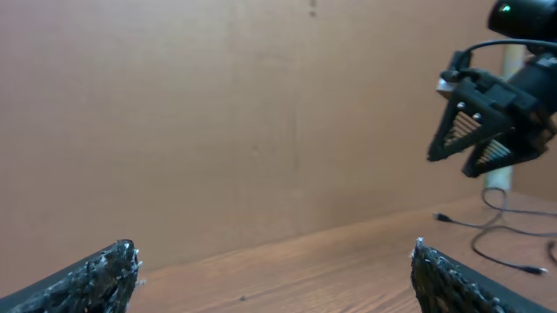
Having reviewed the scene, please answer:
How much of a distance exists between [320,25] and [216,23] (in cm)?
23.6

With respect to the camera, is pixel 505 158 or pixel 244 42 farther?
pixel 244 42

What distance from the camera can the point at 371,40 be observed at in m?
0.695

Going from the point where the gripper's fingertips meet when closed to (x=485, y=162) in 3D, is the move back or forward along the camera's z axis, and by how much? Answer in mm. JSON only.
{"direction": "forward", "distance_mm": 264}

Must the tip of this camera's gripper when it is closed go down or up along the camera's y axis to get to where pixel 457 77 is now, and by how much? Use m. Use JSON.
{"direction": "up", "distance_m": 0.133}

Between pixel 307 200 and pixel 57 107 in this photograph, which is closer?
pixel 57 107

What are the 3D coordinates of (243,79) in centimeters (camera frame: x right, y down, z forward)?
(-7.8, -16.4, 60.0)

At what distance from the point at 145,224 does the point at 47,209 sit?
169 millimetres

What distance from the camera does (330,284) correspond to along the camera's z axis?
0.512m

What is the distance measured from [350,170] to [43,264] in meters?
0.678

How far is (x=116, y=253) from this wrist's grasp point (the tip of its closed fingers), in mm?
49

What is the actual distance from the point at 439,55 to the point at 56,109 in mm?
906

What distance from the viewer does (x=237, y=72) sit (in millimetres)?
594

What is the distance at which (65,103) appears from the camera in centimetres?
49.7

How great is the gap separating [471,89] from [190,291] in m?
0.532

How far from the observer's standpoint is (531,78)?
291mm

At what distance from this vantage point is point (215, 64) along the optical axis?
0.576 metres

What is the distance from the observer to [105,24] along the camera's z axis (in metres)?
0.501

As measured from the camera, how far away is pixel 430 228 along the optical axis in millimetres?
698

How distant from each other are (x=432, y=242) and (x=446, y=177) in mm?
309

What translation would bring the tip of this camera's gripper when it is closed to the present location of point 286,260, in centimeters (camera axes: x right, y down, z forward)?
(1.6, 18.7, 50.4)

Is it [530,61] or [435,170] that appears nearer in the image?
[530,61]

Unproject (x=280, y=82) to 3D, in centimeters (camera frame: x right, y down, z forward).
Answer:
(0.2, -16.6, 63.0)

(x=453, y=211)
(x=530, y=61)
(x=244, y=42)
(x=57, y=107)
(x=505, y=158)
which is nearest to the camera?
(x=530, y=61)

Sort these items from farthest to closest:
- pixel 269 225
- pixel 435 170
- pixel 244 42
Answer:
pixel 435 170 → pixel 269 225 → pixel 244 42

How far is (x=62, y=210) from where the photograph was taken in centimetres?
52.0

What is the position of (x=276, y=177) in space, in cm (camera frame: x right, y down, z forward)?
(-0.8, 4.9, 66.2)
